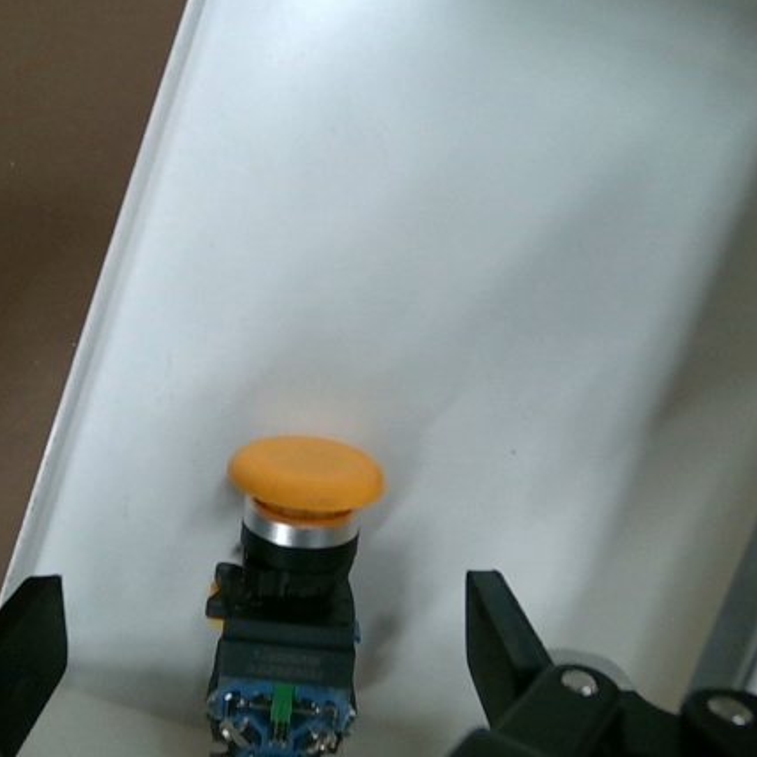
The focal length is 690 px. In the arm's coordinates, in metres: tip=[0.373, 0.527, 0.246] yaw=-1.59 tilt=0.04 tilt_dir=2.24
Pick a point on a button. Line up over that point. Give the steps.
Button: pixel (264, 665)
Where the gripper would land: (266, 576)
Gap right in the image ~ -0.001 m
Gap up in the image ~ -0.023 m
Image right, in the arm's axes = (cos(yaw), sin(yaw)) = (cos(-1.59), sin(-1.59)) = (-0.019, -1.000)
Image up, in the arm's axes = (-sin(yaw), cos(yaw)) = (1.000, -0.019)
Move = gap right * image right + gap up * image up = -0.001 * (-0.019, -1.000) + (-0.023) * (1.000, -0.019) = (-0.023, 0.001) m
Target = tip + move = (0.373, 0.527) + (-0.023, 0.001) = (0.350, 0.528) m
Distance to move = sqrt((-0.023)**2 + 0.001**2) = 0.023 m
Lined up to begin with (within 0.02 m)? 0.023 >= 0.02, so no
